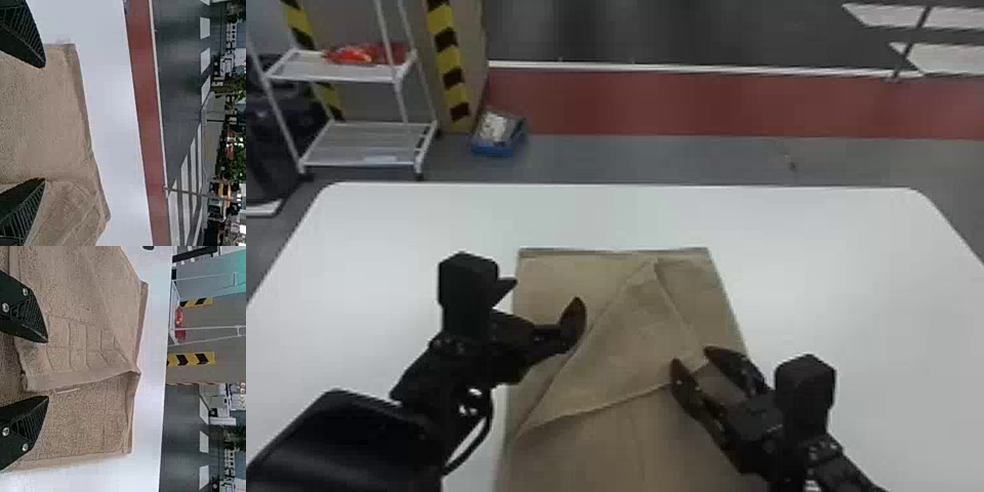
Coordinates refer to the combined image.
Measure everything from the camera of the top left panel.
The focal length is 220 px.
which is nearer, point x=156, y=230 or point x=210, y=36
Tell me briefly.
Of point x=156, y=230 and point x=210, y=36, the one in front from the camera's view is point x=156, y=230.
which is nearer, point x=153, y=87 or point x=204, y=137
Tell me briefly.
Of point x=153, y=87 and point x=204, y=137, the one in front from the camera's view is point x=153, y=87.
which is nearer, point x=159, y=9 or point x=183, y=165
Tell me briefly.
Of point x=159, y=9 and point x=183, y=165, the one in front from the camera's view is point x=159, y=9.
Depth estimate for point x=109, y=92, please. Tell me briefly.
The distance between the lens and point x=109, y=92 is 44 centimeters.
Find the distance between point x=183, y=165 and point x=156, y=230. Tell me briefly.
Going straight from point x=183, y=165 to point x=156, y=230 covers 163 centimeters.
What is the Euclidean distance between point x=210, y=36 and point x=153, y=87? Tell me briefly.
The actual distance between point x=210, y=36 and point x=153, y=87 is close to 570 centimeters.
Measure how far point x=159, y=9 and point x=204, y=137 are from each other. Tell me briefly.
Point x=159, y=9 and point x=204, y=137 are 480 centimeters apart.
